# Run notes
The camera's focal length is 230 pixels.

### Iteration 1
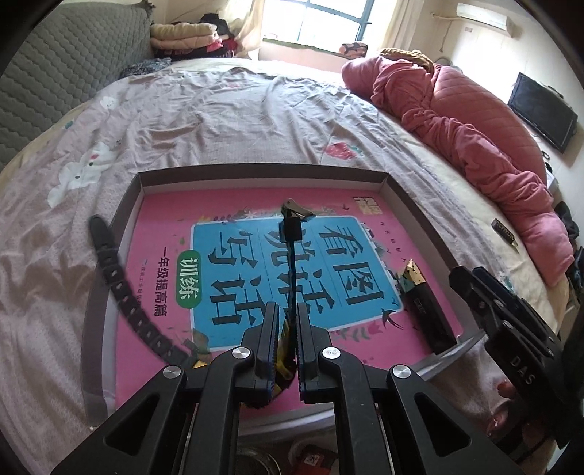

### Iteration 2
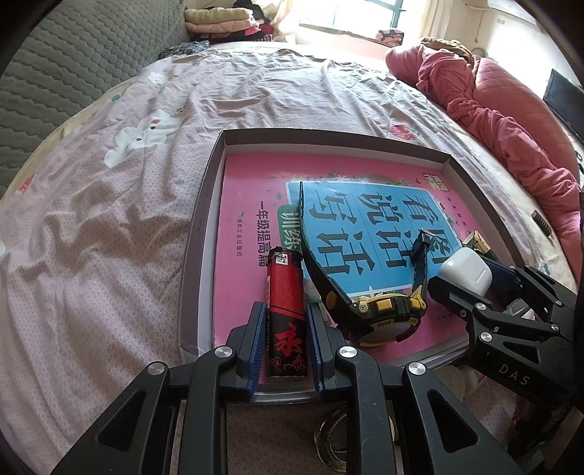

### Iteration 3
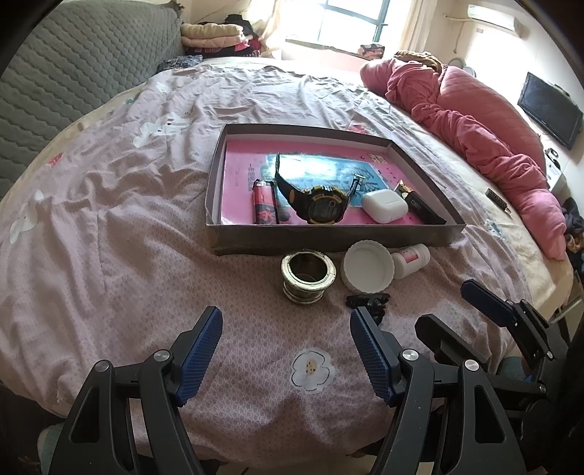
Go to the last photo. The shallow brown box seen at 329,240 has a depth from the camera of 19.5 cm.
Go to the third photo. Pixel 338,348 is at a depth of 15.6 cm.
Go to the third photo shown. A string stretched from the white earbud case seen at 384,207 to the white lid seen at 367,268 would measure 8.1 cm.
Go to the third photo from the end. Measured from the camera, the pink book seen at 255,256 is 18.2 cm away.
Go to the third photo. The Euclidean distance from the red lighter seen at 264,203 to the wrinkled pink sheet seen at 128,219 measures 14.5 cm.
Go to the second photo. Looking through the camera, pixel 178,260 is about 14.9 cm away.
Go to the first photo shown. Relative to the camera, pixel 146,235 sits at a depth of 17.2 cm.
